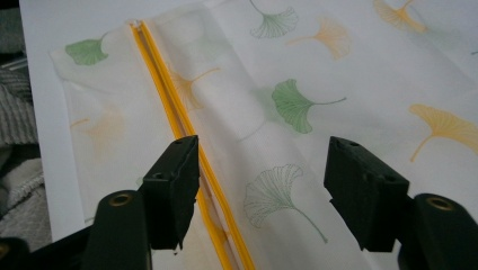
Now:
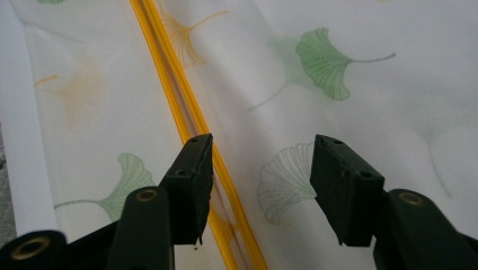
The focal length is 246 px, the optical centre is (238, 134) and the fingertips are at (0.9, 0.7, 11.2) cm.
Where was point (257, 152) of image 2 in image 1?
[242, 174]
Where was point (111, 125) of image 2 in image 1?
[130, 156]
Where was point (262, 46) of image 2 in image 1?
[246, 94]
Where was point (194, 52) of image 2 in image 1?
[194, 99]
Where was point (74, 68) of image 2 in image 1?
[102, 112]
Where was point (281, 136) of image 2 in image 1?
[261, 161]
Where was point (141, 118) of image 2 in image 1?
[154, 150]
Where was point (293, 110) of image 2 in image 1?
[270, 142]
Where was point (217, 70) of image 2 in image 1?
[212, 112]
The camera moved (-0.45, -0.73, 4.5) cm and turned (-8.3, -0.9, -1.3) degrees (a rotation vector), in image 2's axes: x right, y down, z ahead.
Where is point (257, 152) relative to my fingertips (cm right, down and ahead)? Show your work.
Same point in image 1: (242, 174)
Lens distortion: small
Corrected for the turn = (242, 174) rotated by (8.3, 0.9, 1.3) degrees = (245, 138)
Parallax in y = 138 − 152 = -14 px
Pixels from centre = 138 − 134 = 4 px
Depth = (focal length × move down − pixels from centre × move ahead) ÷ parallax = (246 × (-0.73) − 4 × 4.5) ÷ (-14) = (-179.58 − 18) ÷ (-14) = -197.58 ÷ (-14) = 14.1 cm
Right of the camera = (x − centre x) × depth ÷ focal length = (257 − 238) × 14.1 ÷ 246 = 1.1 cm
Down from the camera = (y − centre y) × depth ÷ focal length = (152 − 134) × 14.1 ÷ 246 = 1.0 cm
Offset = (right, down, depth) − fingertips = (1.1, 1.0, 14.1) − (0.9, 0.7, 11.2) = (0.2, 0.3, 2.9) cm
Would closing now pinch that exact spot? no
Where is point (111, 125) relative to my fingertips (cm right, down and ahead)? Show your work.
Same point in image 1: (130, 156)
Lens distortion: small
Corrected for the turn = (130, 156) rotated by (8.3, 0.9, 1.3) degrees = (135, 118)
Parallax in x = 135 − 111 = 24 px
Pixels from centre = 135 − 238 = -103 px
Depth = (focal length × move right − pixels from centre × move ahead) ÷ parallax = (246 × (-0.45) − (-103) × 4.5) ÷ 24 = (-110.7 − (-463.5)) ÷ 24 = 352.8 ÷ 24 = 14.7 cm
Right of the camera = (x − centre x) × depth ÷ focal length = (111 − 238) × 14.7 ÷ 246 = -7.6 cm
Down from the camera = (y − centre y) × depth ÷ focal length = (125 − 134) × 14.7 ÷ 246 = -0.5 cm
Offset = (right, down, depth) − fingertips = (-7.6, -0.5, 14.7) − (0.9, 0.7, 11.2) = (-8.5, -1.2, 3.5) cm
Would closing now pinch that exact spot? no
